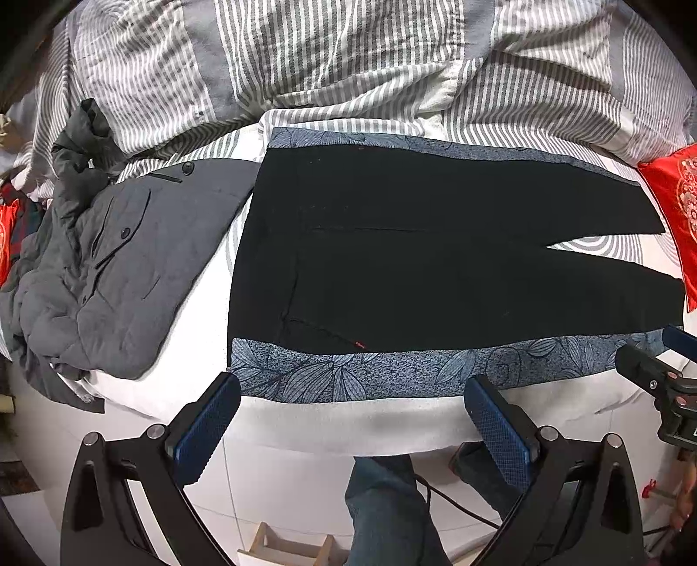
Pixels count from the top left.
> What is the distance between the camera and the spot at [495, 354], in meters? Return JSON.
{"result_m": 0.263}
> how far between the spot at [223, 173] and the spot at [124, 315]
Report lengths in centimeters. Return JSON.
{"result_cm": 27.0}
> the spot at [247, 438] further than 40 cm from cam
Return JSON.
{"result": false}
